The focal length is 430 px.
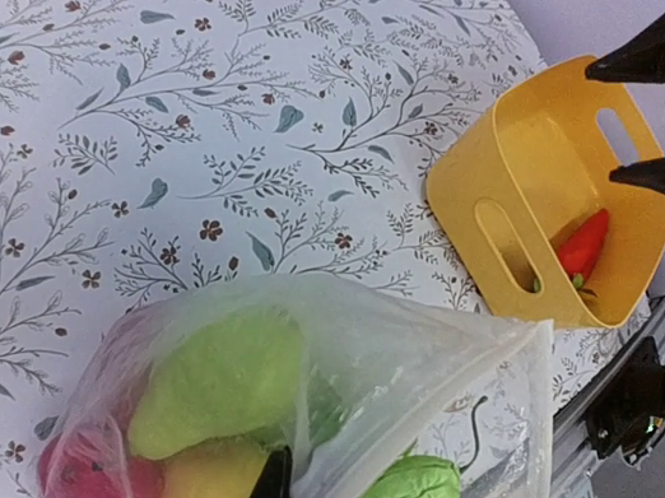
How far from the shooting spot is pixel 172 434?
0.152 meters

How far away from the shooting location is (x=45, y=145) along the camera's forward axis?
0.888 ft

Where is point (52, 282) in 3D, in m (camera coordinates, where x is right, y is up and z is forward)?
(-0.189, -0.023, 0.252)

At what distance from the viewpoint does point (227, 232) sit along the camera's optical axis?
0.311 meters

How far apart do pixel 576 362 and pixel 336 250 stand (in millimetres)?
307

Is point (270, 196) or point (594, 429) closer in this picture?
point (270, 196)

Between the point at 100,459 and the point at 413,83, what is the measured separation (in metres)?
0.425

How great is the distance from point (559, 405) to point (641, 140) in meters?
0.328

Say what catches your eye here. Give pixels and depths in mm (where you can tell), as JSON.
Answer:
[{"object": "zip-top bag", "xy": [409, 354]}, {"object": "orange-red carrot", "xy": [584, 246], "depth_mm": 416}, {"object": "counter", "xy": [156, 138], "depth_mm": 307}]

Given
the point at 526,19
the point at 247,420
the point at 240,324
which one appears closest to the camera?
the point at 247,420

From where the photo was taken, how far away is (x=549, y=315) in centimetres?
30.9

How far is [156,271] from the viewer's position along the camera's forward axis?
28.3cm

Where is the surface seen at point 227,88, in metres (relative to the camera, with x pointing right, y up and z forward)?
(-0.088, 0.136, 0.343)

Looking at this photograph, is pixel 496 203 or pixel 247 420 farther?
pixel 496 203

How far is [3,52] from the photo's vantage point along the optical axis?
269 millimetres

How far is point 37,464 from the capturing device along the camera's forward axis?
0.694 ft

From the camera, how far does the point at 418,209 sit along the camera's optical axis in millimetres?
384

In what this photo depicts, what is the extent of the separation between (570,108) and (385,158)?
0.285 m
